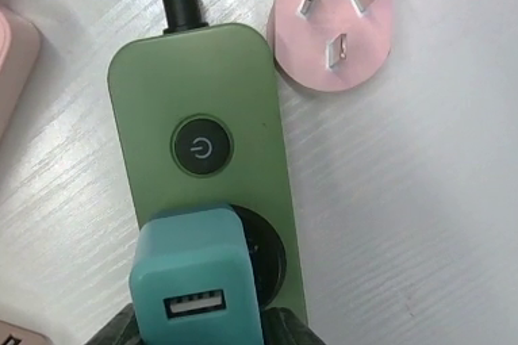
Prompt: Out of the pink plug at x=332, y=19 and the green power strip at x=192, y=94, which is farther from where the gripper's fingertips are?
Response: the pink plug

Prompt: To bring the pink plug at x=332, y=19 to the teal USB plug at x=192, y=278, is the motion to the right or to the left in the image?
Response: left

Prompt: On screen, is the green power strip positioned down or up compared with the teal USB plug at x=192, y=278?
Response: up

